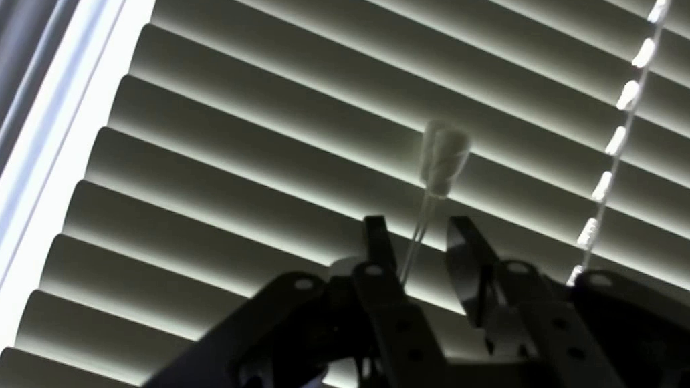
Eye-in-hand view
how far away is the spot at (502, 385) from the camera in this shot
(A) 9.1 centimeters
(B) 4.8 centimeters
(A) 9.1 centimeters
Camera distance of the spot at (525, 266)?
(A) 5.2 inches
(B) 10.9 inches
(A) 5.2 inches
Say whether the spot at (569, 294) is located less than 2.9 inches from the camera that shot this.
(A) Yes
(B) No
(B) No
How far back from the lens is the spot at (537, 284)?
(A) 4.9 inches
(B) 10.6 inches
(A) 4.9 inches
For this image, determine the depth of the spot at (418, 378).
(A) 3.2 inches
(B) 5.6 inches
(A) 3.2 inches
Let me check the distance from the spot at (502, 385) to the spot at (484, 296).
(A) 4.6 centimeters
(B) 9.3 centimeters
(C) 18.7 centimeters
(A) 4.6 centimeters
